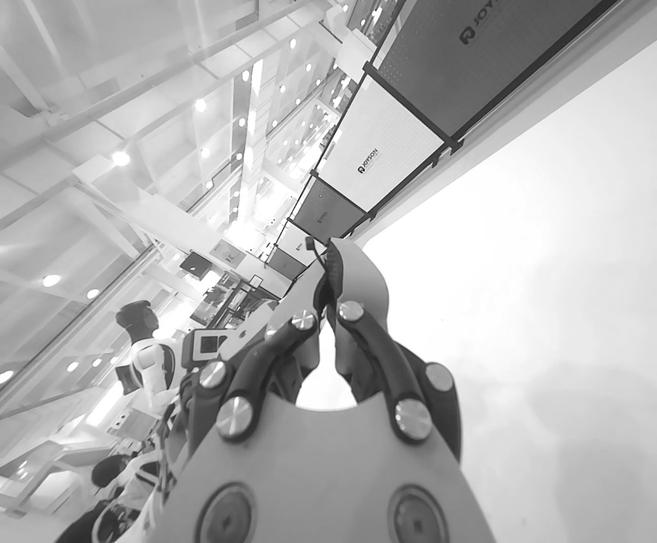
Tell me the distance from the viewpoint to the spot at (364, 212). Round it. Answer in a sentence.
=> The camera is separated from the spot at (364, 212) by 3.2 m.
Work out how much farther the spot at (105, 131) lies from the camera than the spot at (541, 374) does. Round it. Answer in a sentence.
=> The distance from the camera to the spot at (105, 131) exceeds that to the spot at (541, 374) by 4.4 m.
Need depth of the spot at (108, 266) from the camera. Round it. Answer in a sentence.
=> The spot at (108, 266) has a depth from the camera of 5.9 m.
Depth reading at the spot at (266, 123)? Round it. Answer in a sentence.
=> The z-distance from the camera to the spot at (266, 123) is 7.4 m.
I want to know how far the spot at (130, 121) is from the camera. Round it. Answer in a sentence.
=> Along the camera's viewing axis, the spot at (130, 121) is 4.7 m out.
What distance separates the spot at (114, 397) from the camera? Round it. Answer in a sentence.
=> Measured from the camera, the spot at (114, 397) is 5.9 m away.
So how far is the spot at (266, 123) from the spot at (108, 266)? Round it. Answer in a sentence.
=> The distance separating the spot at (266, 123) and the spot at (108, 266) is roughly 6.1 m.
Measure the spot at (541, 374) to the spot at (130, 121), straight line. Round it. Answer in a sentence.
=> The spot at (541, 374) and the spot at (130, 121) are 7.0 m apart.
